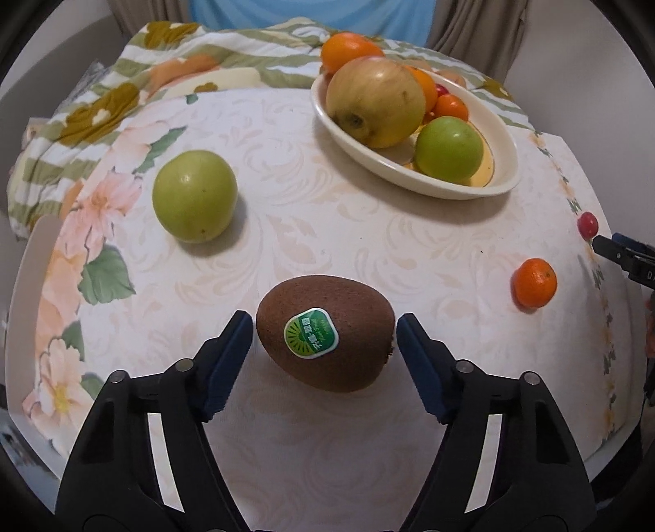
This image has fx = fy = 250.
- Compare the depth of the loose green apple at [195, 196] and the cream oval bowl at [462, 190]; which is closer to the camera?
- The loose green apple.
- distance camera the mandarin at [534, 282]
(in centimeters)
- Around 12.6 centimeters.
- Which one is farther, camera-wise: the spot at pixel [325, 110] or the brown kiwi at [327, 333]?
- The spot at pixel [325, 110].
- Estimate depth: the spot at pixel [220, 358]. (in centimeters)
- Around 7.8 centimeters.
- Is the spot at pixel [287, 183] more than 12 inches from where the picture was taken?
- No.
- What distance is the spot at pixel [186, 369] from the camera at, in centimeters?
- Around 6.9 centimeters.
